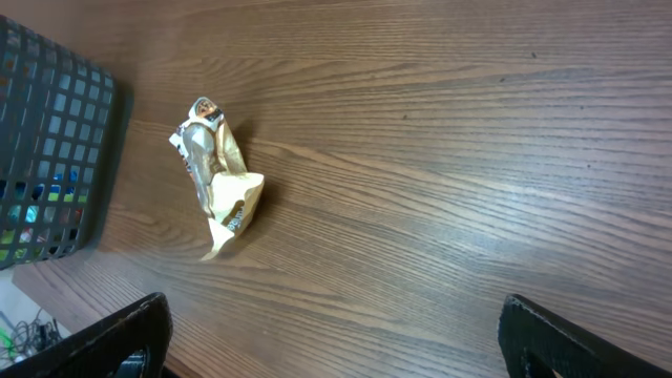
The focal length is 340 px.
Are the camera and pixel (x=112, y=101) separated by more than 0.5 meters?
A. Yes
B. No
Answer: A
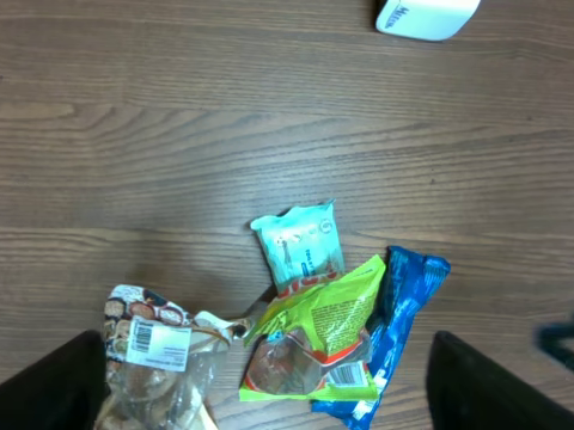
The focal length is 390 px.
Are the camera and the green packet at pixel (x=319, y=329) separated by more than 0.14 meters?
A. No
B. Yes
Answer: B
